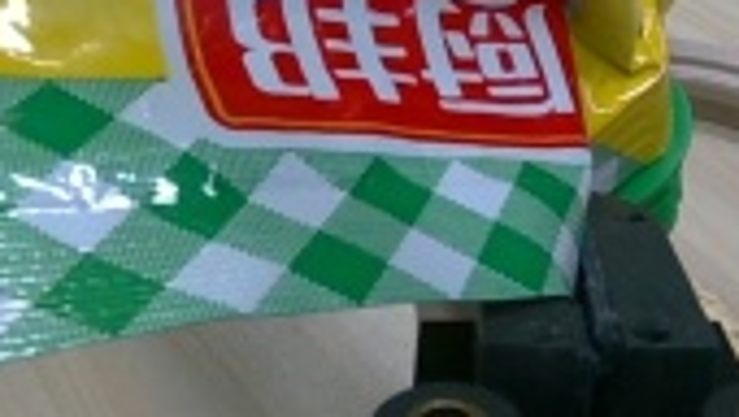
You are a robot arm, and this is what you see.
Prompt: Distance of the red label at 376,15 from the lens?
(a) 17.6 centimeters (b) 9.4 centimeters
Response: b

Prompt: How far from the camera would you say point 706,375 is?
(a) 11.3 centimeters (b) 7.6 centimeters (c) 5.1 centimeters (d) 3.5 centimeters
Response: b

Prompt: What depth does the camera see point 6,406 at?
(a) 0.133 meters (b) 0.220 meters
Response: b

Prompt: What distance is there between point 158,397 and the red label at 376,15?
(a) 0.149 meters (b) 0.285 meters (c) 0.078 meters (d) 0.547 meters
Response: a

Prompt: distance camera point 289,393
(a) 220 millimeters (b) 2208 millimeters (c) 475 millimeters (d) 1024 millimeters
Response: a

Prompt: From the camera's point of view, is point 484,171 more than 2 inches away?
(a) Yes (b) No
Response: a

